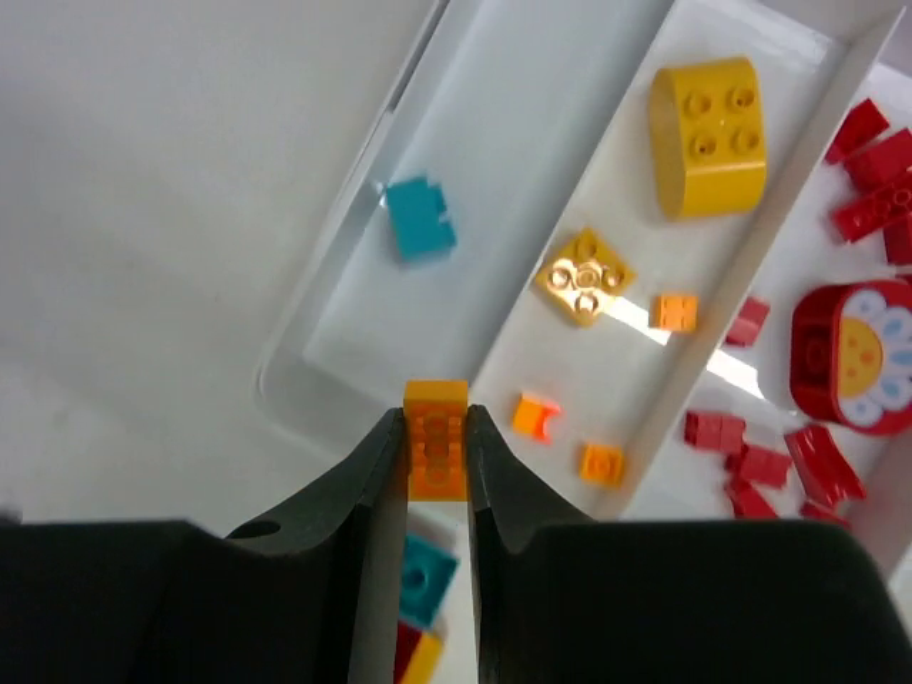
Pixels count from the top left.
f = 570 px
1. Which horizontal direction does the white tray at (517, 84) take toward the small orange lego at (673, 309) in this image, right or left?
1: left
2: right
2
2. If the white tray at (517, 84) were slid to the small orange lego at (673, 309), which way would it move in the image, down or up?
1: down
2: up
1
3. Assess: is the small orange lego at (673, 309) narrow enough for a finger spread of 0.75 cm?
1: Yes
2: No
2
